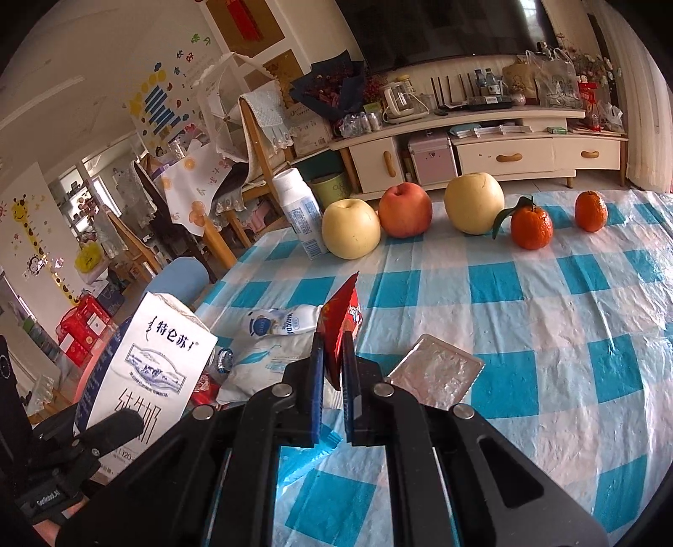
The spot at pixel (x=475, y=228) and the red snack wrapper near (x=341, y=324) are 9.8 in apart.
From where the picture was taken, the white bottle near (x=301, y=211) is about 13.7 in away.
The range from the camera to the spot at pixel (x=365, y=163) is 50.5 in.
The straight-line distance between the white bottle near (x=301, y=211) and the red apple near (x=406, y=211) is 5.6 in.
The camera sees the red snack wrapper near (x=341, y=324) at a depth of 4.6 in.
